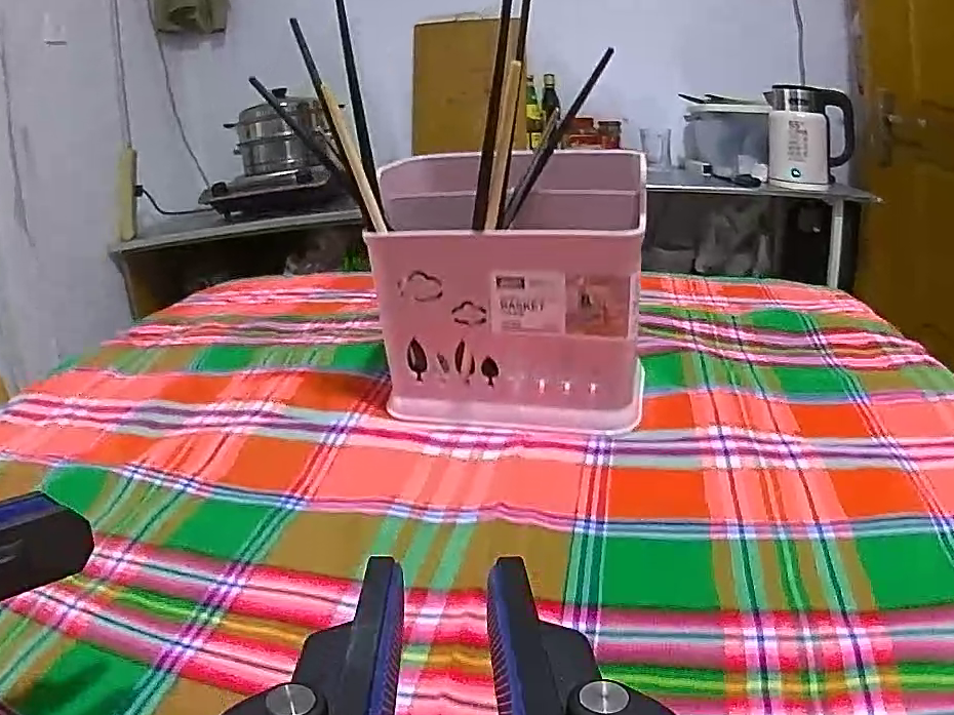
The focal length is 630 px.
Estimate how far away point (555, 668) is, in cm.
8.8
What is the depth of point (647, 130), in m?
1.544
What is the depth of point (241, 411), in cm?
38.1
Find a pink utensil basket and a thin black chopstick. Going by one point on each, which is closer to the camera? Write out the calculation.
Pink utensil basket: pixel (498, 326), depth ≈ 32.6 cm
Thin black chopstick: pixel (486, 150), depth ≈ 28.4 cm
Compare the depths: 28.4 < 32.6
Answer: thin black chopstick
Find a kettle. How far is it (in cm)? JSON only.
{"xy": [800, 135], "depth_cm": 110.4}
